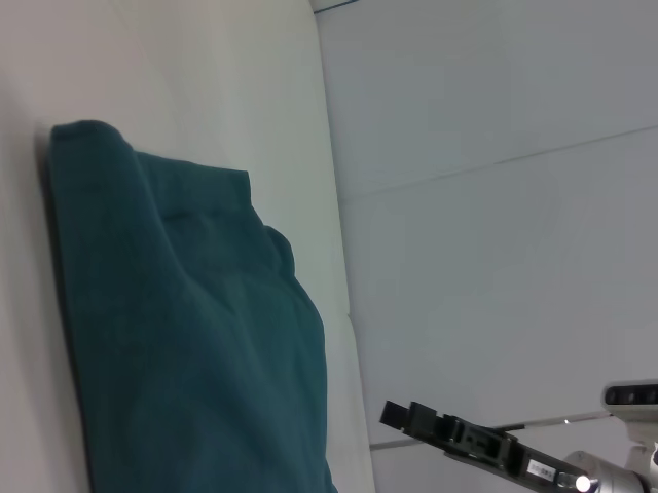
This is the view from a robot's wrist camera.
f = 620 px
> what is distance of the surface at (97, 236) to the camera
26.9 centimetres
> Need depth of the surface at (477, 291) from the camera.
84.8 centimetres
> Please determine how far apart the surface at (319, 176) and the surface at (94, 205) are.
60.1 centimetres
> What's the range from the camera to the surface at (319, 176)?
85.8 centimetres
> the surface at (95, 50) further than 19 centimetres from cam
Yep
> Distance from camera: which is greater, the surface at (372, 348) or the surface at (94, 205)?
The surface at (372, 348)
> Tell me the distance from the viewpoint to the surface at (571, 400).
76.8 centimetres
